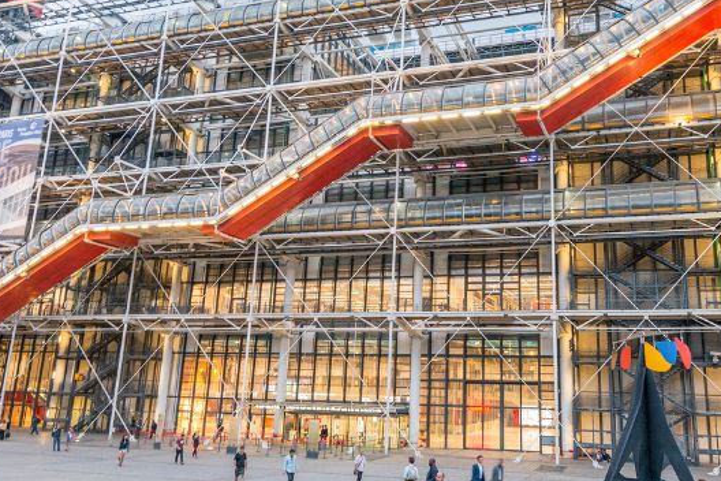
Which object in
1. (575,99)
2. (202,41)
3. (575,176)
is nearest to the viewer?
(575,99)

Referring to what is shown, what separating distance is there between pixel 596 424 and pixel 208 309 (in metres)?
17.1

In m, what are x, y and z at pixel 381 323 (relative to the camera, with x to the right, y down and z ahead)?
(0.96, 3.19, 28.46)

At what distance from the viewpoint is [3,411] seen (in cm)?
3454

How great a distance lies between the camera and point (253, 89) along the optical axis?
28460mm

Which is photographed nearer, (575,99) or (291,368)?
(575,99)

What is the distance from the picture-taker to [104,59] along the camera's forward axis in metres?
33.8

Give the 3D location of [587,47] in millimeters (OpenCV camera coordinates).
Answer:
(6879, -5832, 20611)

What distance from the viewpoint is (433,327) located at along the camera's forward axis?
27.2 m

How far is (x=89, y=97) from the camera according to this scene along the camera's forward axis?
36827 millimetres

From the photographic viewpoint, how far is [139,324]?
105 ft

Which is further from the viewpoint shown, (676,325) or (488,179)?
(488,179)

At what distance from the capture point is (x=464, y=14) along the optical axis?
27.7 metres

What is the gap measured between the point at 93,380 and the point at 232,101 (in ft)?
46.8

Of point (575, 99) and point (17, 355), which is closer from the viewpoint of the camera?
point (575, 99)

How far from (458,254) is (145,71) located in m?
17.7

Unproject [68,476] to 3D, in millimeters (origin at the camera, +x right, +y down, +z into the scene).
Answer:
(-7055, 5731, 18757)

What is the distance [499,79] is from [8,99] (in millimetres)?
28556

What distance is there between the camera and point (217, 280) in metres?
32.3

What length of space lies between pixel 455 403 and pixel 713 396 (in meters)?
9.16

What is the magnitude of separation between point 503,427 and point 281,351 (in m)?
9.45

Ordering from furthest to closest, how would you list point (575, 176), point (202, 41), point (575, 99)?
1. point (202, 41)
2. point (575, 176)
3. point (575, 99)

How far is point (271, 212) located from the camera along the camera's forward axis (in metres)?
25.5
